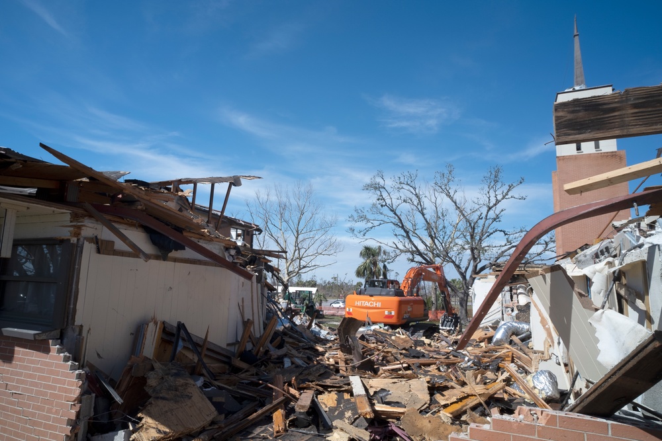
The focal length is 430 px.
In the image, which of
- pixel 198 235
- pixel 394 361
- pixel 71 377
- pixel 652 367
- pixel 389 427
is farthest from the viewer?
pixel 394 361

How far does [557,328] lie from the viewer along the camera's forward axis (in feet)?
14.3

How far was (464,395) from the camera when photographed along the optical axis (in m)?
7.89

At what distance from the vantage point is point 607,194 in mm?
17406

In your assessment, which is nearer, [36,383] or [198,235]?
[36,383]

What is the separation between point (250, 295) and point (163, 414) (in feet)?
18.0

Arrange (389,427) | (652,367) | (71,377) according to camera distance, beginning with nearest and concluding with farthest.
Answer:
(652,367), (71,377), (389,427)

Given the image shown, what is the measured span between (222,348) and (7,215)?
4.85 meters

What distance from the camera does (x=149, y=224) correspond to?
7016 mm

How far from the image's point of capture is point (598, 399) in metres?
2.98

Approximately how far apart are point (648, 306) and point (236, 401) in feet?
20.5

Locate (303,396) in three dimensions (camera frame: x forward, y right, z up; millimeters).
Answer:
(7438, -479, -3068)

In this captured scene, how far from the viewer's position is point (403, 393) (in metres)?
7.91

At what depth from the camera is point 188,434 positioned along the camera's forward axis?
237 inches

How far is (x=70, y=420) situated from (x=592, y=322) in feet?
19.7

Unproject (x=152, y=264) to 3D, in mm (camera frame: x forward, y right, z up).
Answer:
(7695, -3216, -800)

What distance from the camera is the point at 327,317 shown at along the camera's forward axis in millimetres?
31656

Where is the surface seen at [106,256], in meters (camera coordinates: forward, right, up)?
(6.72, -3.54, -0.57)

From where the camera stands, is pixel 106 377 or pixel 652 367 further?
pixel 106 377

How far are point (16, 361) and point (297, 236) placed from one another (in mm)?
26936

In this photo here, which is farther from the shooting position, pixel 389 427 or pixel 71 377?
pixel 389 427

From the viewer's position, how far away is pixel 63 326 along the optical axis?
5.99 meters

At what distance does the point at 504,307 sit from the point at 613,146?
858 centimetres
